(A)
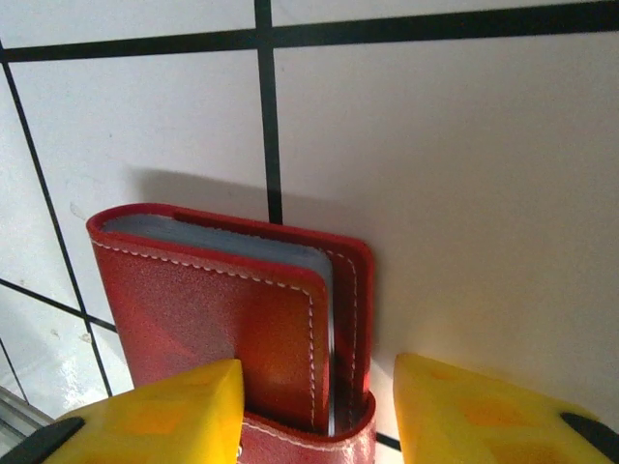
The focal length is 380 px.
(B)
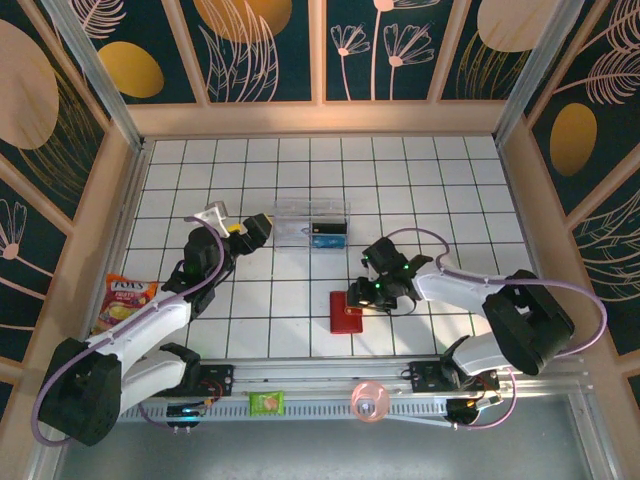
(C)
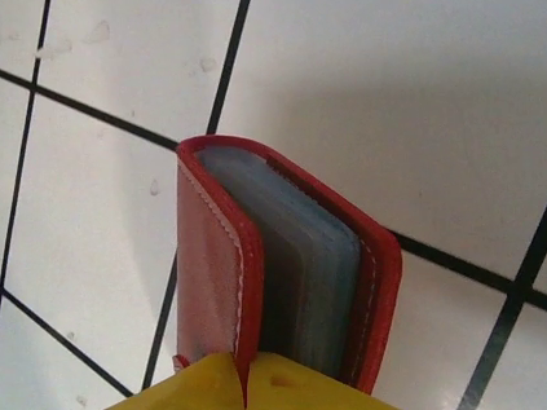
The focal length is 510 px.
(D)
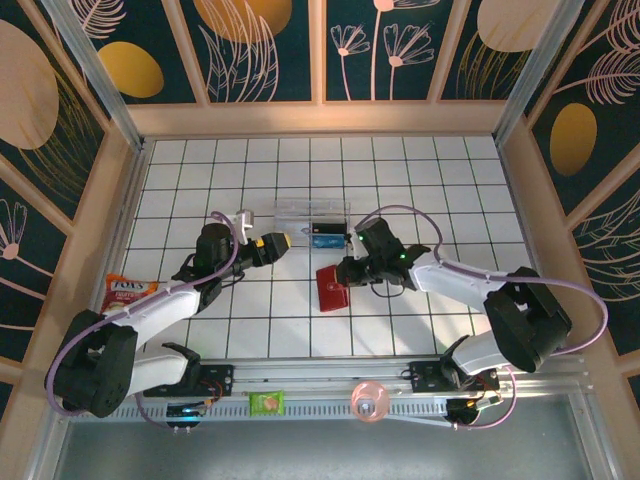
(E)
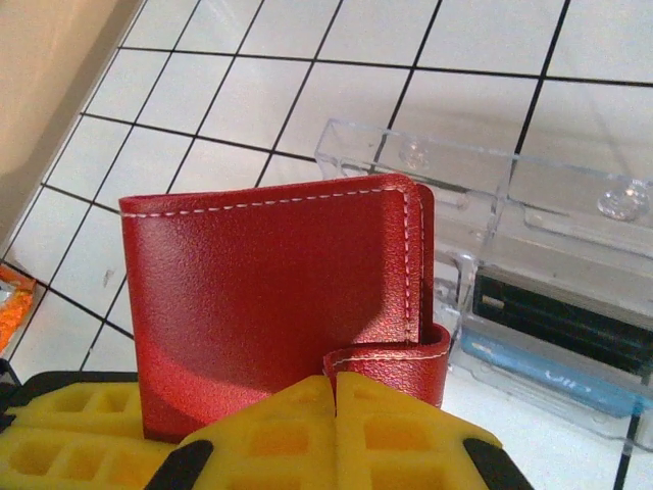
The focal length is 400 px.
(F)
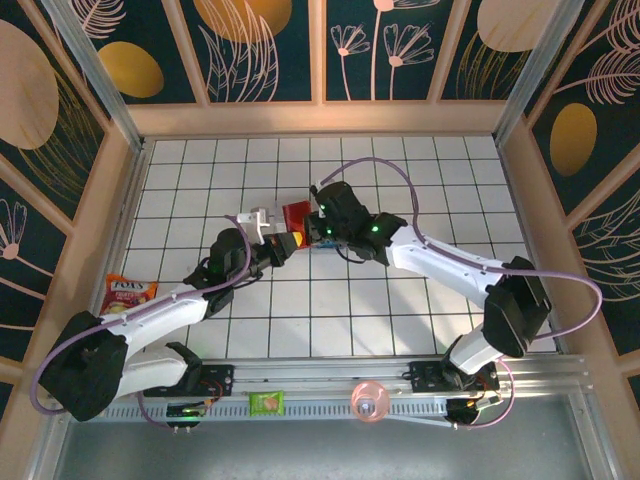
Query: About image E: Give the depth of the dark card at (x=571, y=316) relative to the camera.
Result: 18 cm.
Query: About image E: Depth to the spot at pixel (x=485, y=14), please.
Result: 33 cm.
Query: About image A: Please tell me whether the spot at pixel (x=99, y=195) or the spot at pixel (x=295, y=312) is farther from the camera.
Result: The spot at pixel (x=99, y=195).
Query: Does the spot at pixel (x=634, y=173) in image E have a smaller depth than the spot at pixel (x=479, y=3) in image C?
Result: No.
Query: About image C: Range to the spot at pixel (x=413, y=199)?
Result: 14 cm.
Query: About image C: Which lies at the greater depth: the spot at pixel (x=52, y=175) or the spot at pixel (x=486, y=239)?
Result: The spot at pixel (x=52, y=175).
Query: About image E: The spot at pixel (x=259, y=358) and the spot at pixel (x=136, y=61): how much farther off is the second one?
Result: 40 cm.
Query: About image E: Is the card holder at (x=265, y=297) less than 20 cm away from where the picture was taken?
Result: Yes.
